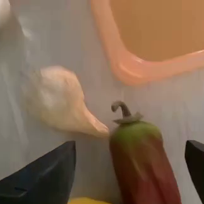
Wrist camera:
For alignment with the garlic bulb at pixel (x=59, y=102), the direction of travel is left.
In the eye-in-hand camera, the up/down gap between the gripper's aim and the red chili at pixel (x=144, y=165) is 1 in down.
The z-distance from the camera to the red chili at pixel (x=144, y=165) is 6 in.
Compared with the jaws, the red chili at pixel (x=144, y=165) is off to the right.
